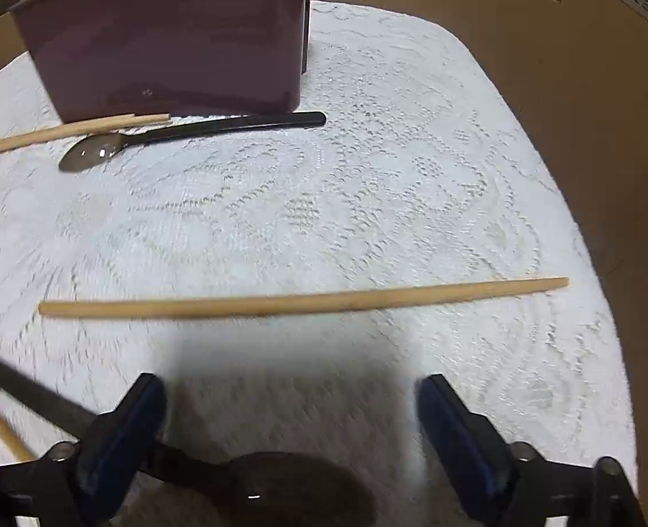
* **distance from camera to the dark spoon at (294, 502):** 9.2 cm
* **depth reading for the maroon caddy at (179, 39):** 15.2 cm
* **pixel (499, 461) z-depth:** 6.5 cm
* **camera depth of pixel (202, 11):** 13.9 cm
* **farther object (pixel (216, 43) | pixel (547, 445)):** Pixel (216, 43)
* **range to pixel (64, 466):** 5.5 cm
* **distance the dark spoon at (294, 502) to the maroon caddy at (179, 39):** 21.6 cm
